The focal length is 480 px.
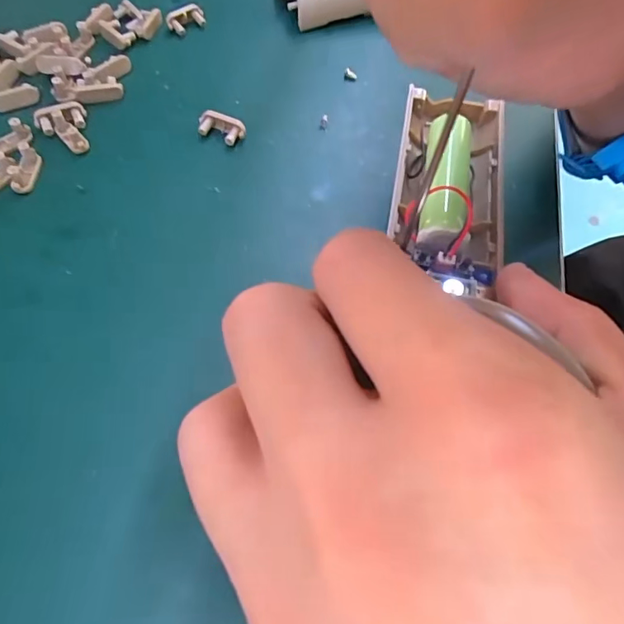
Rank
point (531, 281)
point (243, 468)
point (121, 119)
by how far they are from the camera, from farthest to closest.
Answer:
point (121, 119) → point (531, 281) → point (243, 468)

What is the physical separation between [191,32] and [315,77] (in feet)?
0.214

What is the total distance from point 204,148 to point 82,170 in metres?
0.048

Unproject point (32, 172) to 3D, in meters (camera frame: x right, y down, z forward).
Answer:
(-0.106, -0.053, 0.180)

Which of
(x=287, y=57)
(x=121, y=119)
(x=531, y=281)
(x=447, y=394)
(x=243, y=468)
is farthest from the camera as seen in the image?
(x=287, y=57)

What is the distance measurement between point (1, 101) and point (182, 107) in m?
0.071

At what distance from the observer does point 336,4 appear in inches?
9.23

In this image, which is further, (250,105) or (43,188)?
(250,105)

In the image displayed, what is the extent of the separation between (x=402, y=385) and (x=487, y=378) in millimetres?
12

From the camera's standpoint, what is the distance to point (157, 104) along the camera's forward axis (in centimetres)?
20.7

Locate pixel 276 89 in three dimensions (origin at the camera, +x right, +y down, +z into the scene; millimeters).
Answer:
(-16, -102, 219)

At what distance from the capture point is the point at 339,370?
77mm

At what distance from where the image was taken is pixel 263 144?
201 mm

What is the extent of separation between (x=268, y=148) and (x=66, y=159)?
80 millimetres

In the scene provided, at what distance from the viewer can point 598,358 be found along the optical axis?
0.097 m

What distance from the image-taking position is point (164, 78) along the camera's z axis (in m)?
0.214

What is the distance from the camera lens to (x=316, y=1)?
23.2 centimetres

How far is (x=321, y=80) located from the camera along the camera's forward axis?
8.75 inches

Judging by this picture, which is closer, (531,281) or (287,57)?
(531,281)

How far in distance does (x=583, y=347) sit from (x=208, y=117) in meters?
0.163

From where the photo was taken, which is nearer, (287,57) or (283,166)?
(283,166)

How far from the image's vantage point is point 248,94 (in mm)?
215

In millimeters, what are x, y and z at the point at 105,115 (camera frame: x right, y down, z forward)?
(-86, -82, 198)
